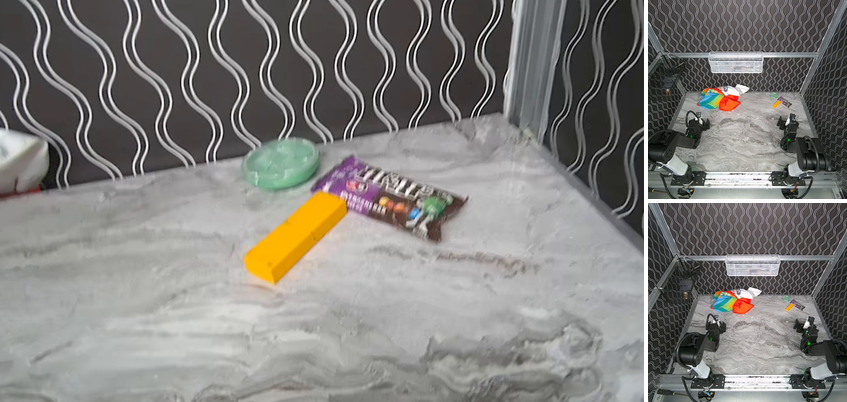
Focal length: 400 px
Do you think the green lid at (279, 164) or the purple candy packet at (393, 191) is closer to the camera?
purple candy packet
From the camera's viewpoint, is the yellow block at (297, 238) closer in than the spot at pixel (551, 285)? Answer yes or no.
no
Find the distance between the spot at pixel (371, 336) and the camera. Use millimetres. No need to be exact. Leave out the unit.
242
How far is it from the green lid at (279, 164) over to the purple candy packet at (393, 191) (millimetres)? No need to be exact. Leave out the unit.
120
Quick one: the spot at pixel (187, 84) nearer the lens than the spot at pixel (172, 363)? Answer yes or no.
no
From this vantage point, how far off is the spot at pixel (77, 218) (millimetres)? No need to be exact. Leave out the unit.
408
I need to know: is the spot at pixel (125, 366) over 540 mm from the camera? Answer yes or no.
no
